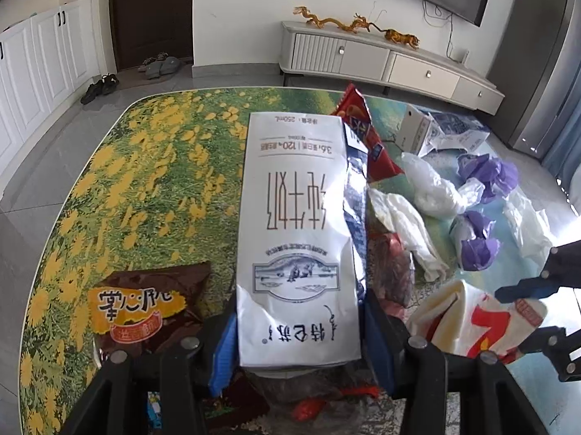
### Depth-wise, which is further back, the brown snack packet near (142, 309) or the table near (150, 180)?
The table.

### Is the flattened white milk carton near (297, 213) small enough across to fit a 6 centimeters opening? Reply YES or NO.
YES.

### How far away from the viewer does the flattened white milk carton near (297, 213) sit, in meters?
0.109 meters.

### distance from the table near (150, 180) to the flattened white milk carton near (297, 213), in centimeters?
16.1 centimeters.

